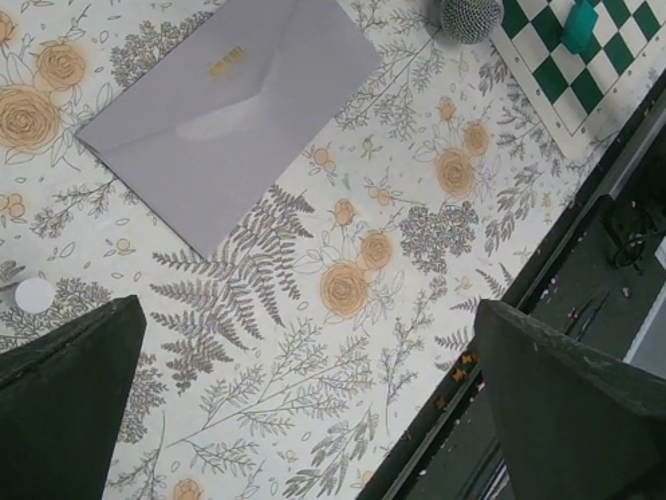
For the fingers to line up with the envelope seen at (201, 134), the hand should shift 72 millimeters to the left.
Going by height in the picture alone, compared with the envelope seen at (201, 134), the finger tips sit lower.
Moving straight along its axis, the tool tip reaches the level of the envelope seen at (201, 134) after 218 millimeters.
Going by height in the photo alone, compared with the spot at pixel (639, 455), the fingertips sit higher.
